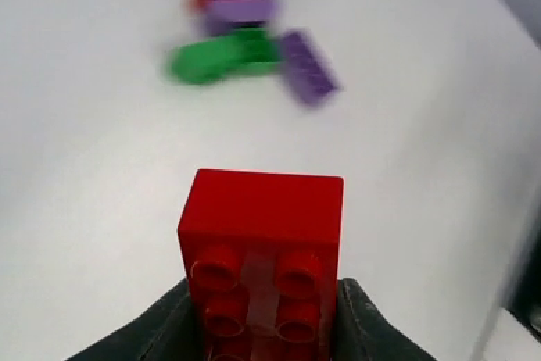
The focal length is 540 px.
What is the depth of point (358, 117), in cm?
49.8
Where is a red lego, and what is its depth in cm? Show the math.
Position in the image: (258, 233)
Edges: (189, 285), (336, 294)
Size in the image = sqrt((336 - 189)^2 + (294 - 285)^2) = 147 px
Actual size ≈ 3.0 cm
Depth = focal length * actual size / size in the image = 540 * 3.0 / 147 = 11.0 cm
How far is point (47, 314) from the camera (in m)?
0.334
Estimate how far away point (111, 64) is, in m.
0.394
